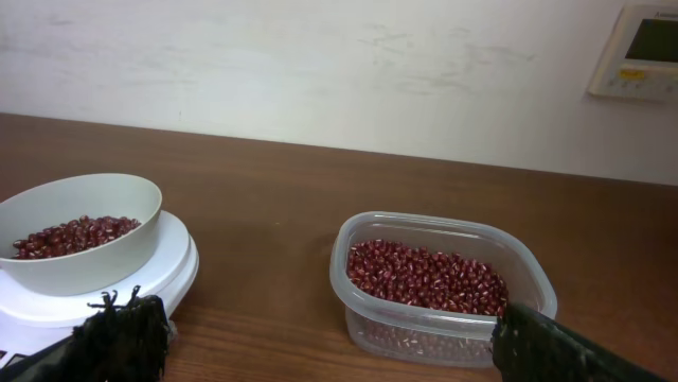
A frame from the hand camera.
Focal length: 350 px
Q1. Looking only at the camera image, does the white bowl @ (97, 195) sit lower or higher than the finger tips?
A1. higher

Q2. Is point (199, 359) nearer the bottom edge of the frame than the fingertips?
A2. yes

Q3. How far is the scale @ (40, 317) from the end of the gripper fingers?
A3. 0.260 meters

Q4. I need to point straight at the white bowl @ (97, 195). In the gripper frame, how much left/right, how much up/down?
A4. 0.222 meters to the left and 0.065 meters down

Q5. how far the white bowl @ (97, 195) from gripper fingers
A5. 0.314 meters

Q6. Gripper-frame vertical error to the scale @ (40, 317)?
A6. 0.111 meters down

